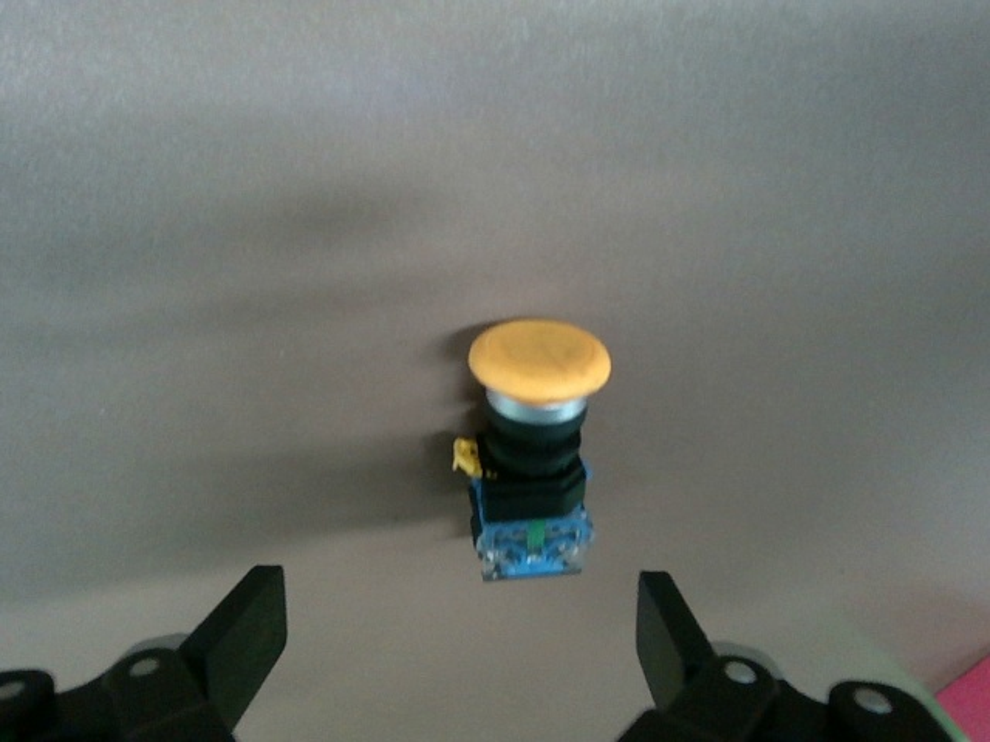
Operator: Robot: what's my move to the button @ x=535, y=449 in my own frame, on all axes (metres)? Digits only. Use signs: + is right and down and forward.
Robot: [+0.020, -0.042, +0.005]
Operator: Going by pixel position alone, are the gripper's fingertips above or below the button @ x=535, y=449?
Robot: below
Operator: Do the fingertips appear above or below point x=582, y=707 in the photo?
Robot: above
